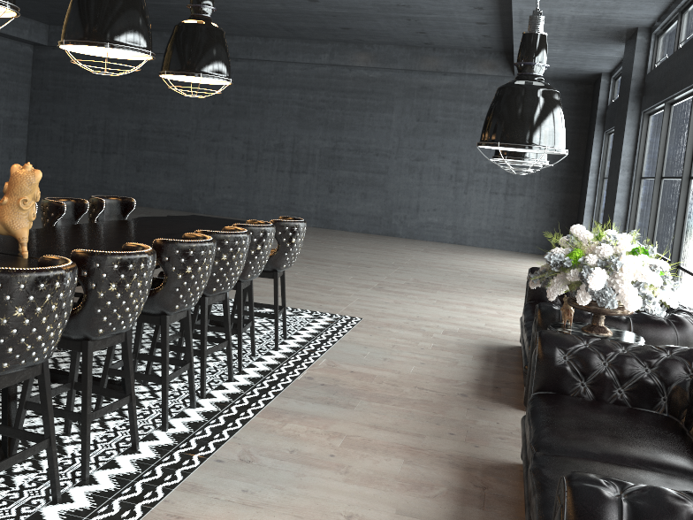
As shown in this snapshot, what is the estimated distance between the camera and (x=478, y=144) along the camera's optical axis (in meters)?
3.46

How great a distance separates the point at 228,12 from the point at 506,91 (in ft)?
42.7

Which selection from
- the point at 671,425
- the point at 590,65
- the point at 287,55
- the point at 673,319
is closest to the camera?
the point at 671,425

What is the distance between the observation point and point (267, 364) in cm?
607

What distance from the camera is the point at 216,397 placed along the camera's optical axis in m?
5.14

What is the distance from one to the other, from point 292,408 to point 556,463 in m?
2.21

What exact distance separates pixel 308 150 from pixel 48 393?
15.4 metres

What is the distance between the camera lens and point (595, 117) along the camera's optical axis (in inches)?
619

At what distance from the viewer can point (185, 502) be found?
11.8 ft

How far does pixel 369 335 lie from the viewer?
7.52 metres

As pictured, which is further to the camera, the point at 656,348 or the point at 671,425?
the point at 656,348

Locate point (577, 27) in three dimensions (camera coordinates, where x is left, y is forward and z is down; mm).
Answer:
(-3270, 11127, -3288)

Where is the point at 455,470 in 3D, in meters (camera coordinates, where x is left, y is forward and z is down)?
(-0.59, 4.38, 1.15)

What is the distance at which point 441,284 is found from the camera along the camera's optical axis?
11.4 m

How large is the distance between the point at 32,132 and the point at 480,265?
41.0 feet

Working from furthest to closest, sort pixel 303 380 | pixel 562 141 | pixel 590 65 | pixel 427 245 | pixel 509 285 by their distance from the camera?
1. pixel 427 245
2. pixel 590 65
3. pixel 509 285
4. pixel 303 380
5. pixel 562 141

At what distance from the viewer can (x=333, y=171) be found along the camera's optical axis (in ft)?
60.1

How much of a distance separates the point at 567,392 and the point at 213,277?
7.36ft

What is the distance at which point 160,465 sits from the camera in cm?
397

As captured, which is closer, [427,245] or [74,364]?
[74,364]

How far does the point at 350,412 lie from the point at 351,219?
1332cm

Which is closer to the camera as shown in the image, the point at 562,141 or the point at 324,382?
the point at 562,141

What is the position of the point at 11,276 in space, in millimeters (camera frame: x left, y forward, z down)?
(1257, 2894, 62)
